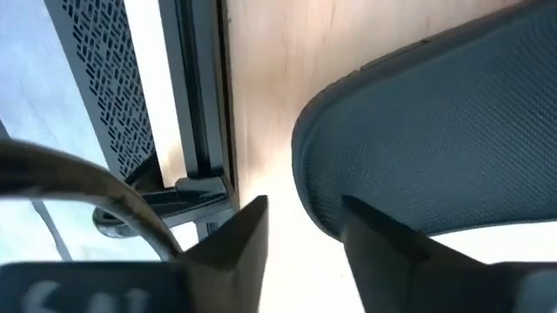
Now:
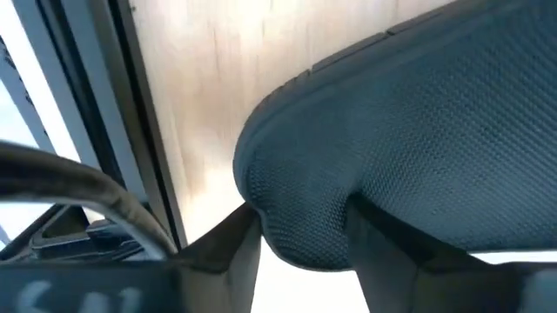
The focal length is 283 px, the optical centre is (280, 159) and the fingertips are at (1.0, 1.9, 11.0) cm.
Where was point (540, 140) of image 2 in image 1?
[542, 125]
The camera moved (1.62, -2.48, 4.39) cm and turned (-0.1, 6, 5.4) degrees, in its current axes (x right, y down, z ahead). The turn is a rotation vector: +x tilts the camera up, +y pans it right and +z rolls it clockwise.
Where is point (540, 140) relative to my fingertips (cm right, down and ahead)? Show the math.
Match in image 1: (542, 125)
Lens distortion: small
Without the rotation = (542, 125) rotated by (0.1, -6, -5.4) degrees = (488, 106)
Parallax in x = 488 − 540 = -52 px
Pixels from centre = 488 − 280 = 208 px
Depth = (focal length × move right − pixels from centre × move ahead) / parallax = (283 × 1.62 − 208 × 4.39) / (-52) = (458.46 − 913.12) / (-52) = -454.66 / (-52) = 8.7 cm
Right of the camera ≈ 8.2 cm
Down from the camera ≈ -0.6 cm
From the fingertips = (right, down, depth) − fingertips = (8.2, -0.6, 8.7) − (1.0, 1.9, 11.0) = (7.2, -2.5, -2.3) cm
Between the fingers? no
